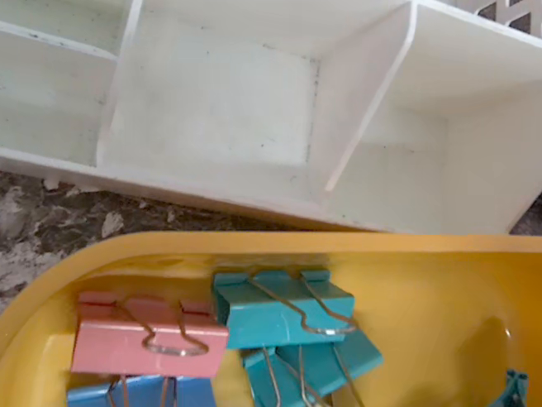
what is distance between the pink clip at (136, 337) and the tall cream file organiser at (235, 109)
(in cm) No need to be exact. Approx. 8 centimeters
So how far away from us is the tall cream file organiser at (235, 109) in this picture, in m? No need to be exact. Approx. 0.21 meters
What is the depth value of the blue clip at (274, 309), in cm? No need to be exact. Approx. 21 centimeters
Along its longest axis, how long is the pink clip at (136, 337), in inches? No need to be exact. Approx. 2 inches
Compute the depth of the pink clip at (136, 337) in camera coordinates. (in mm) Approx. 184 millimeters
